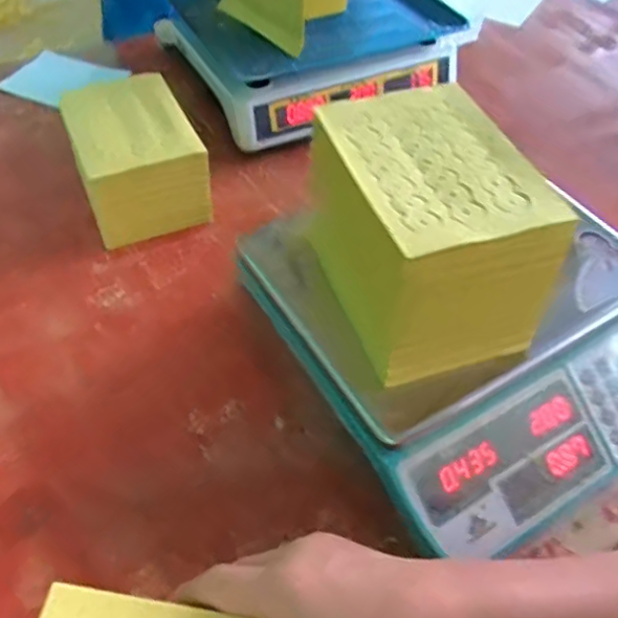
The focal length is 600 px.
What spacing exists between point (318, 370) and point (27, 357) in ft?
0.917

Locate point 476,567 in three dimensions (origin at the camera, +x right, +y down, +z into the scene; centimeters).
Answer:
(9.2, 14.2, 32.8)

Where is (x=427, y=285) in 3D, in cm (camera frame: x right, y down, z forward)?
(7.1, -1.4, 35.5)

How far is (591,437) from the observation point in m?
0.459

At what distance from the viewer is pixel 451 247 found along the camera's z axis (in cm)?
34.1

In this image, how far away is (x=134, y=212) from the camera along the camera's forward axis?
23.58 inches

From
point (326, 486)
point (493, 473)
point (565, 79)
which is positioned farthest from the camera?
point (565, 79)

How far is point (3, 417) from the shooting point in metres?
0.504

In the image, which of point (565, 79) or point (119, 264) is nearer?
point (119, 264)

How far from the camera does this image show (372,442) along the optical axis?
0.409m

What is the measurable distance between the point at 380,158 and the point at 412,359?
136 millimetres

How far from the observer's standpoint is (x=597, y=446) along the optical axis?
458 mm

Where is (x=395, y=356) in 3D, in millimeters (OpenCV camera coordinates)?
(58, 32, 404)

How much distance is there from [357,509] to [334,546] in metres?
0.136

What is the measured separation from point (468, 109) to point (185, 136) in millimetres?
287

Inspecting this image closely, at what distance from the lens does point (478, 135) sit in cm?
41.2

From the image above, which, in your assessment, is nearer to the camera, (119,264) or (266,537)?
(266,537)

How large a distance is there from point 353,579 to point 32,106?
71.4 cm

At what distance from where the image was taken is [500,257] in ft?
1.203

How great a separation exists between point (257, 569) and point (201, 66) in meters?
0.601

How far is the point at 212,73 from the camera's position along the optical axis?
69.8 centimetres

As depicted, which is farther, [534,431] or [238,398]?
[238,398]

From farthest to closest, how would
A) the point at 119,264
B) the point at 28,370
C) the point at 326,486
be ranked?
the point at 119,264 > the point at 28,370 > the point at 326,486
